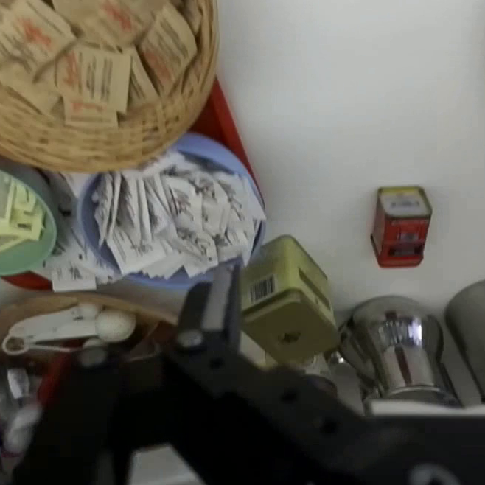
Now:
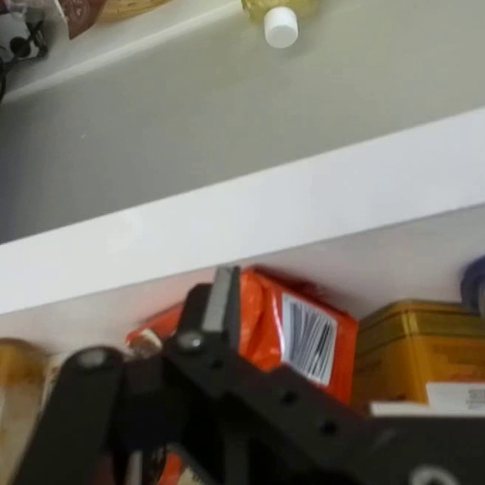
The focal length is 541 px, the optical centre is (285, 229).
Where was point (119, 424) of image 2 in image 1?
on the gripper
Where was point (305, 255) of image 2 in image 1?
out of view
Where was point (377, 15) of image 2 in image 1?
out of view
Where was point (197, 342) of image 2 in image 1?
on the gripper
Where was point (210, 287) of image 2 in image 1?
on the gripper
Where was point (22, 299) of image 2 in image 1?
out of view
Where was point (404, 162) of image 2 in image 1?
out of view
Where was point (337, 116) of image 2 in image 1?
out of view
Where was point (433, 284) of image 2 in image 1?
out of view
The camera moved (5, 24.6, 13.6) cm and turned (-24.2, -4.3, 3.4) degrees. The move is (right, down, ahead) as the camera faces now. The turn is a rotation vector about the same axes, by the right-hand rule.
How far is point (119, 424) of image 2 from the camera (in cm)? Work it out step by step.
In image 1: it moves with the camera, so can't triangulate
Depth by eye ≈ 9.7 cm
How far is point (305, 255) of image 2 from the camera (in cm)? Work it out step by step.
In image 1: out of view, so can't triangulate
Depth by eye ≈ 22.1 cm
